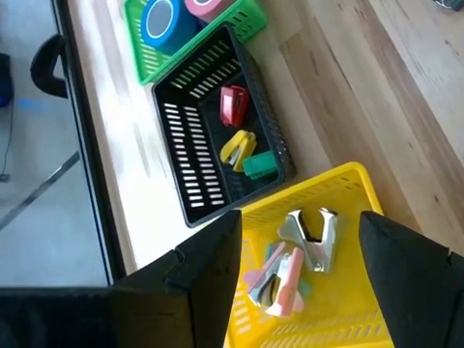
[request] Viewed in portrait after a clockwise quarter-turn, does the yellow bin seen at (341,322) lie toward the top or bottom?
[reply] bottom
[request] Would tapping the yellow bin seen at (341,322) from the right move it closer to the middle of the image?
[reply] yes
